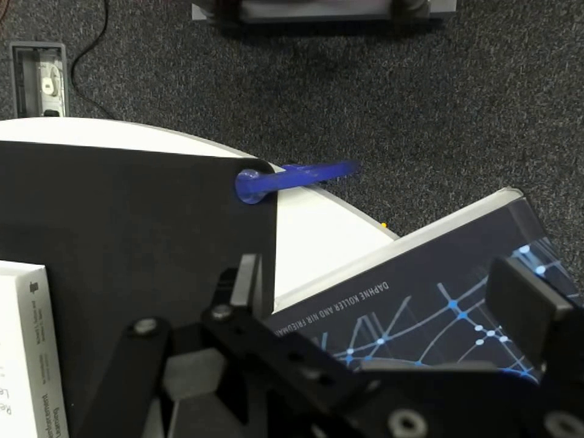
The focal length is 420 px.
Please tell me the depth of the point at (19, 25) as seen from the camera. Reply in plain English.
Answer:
Estimated at 125.3 cm.
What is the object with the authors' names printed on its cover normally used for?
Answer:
Reading and studying
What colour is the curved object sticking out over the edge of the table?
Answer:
Blue
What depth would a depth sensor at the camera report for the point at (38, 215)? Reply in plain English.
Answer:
That's 42.8 cm.
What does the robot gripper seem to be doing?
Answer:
Handling a book
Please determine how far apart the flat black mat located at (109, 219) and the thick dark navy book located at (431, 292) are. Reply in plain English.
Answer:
Roughly 30.1 cm.
